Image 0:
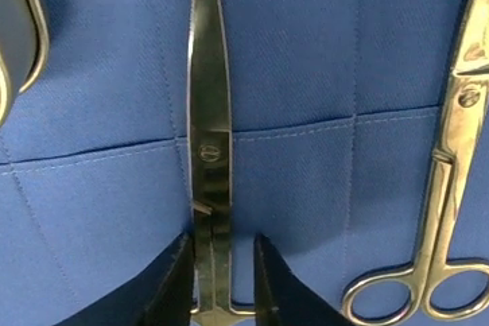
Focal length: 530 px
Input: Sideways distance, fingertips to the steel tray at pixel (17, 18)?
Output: From here, 0.032 m left.
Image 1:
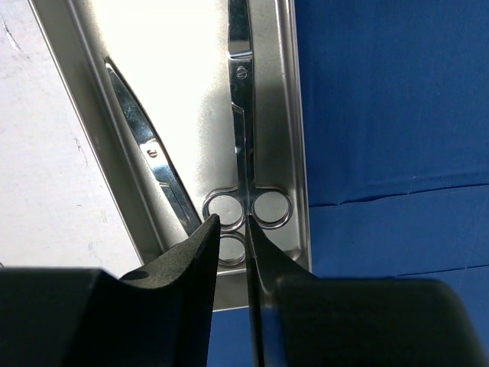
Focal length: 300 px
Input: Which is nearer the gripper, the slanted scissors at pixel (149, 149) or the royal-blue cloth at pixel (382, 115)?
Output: The slanted scissors are the nearer one.
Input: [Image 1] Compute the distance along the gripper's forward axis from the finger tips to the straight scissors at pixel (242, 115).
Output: It's 0.039 m.
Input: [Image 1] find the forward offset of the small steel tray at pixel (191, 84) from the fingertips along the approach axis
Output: About 0.045 m.
